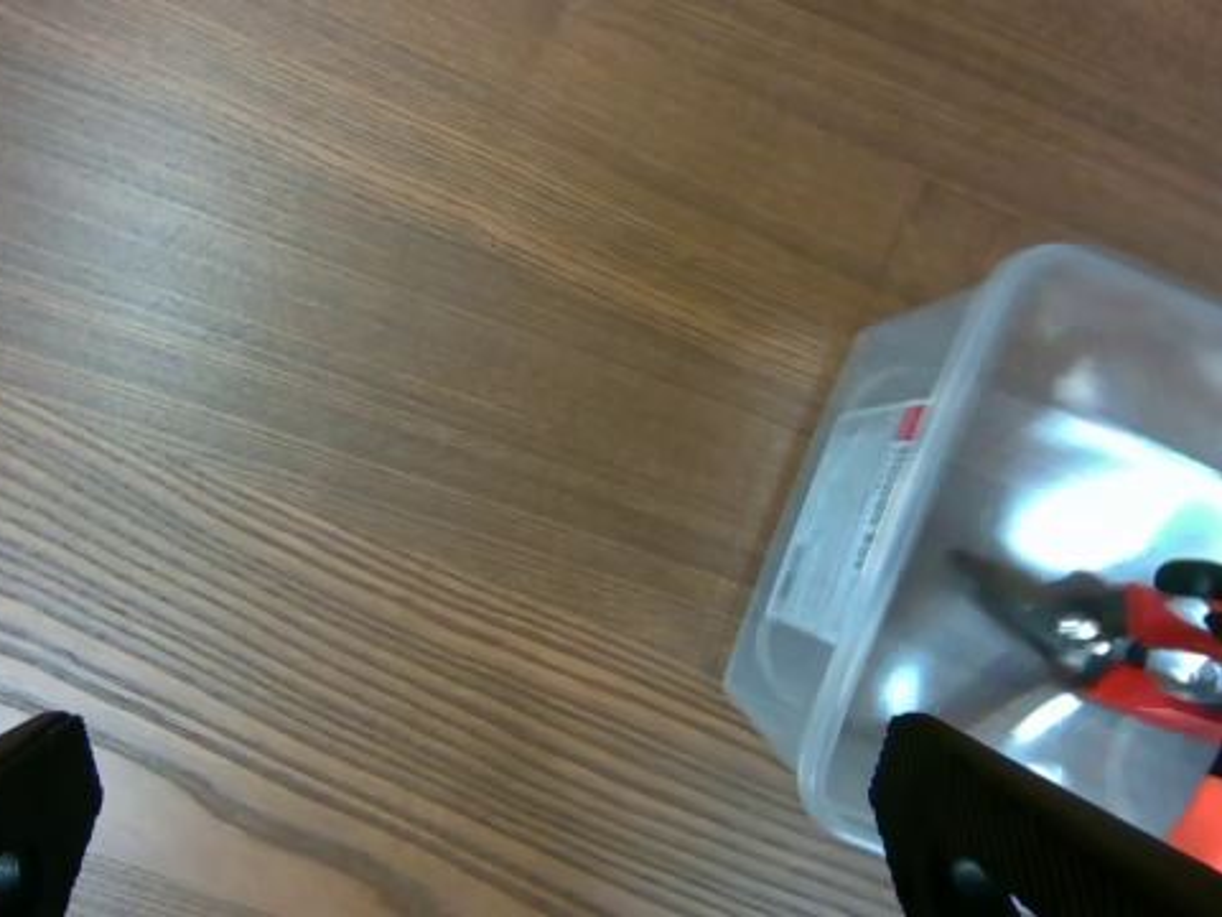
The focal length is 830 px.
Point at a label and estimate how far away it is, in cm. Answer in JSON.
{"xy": [866, 457], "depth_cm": 26.4}
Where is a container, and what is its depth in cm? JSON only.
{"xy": [1060, 434], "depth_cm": 34.1}
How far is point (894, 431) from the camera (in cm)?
24.9
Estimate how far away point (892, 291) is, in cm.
33.4
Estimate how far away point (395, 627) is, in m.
0.319
